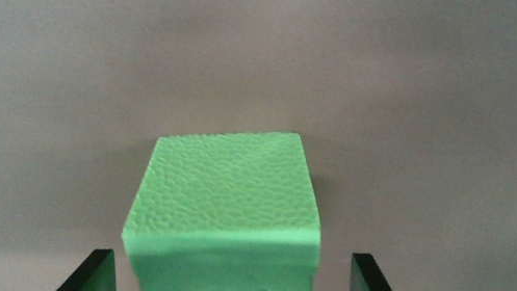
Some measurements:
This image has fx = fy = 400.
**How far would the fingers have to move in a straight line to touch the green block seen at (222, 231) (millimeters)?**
60 mm

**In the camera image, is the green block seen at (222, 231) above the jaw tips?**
yes

